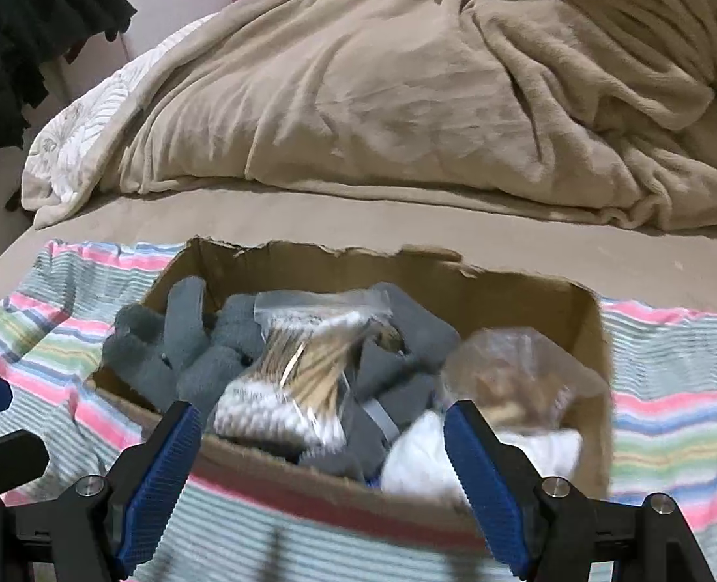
Query: From the camera, how far is the point at (x=511, y=189)?
A. 0.38m
B. 0.20m
Result: A.
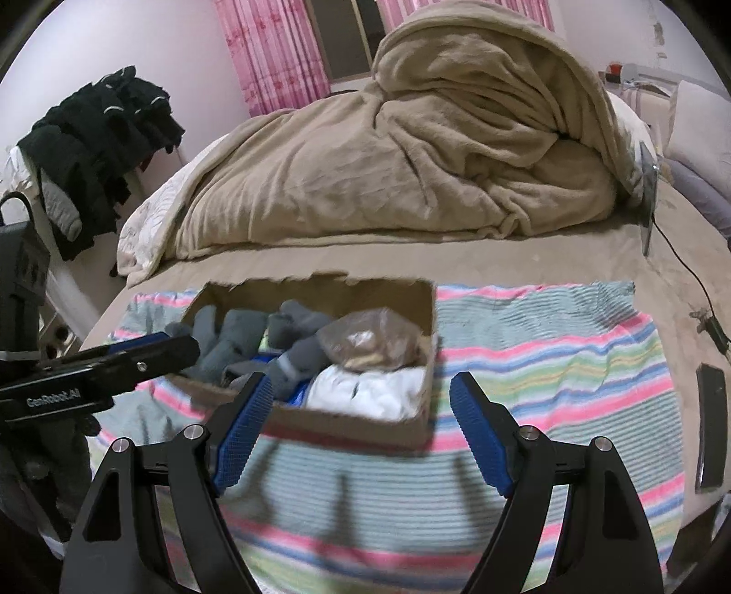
Query: From the camera, how far is the point at (x=463, y=384)?
A. 0.10m
B. 0.05m
Result: A.
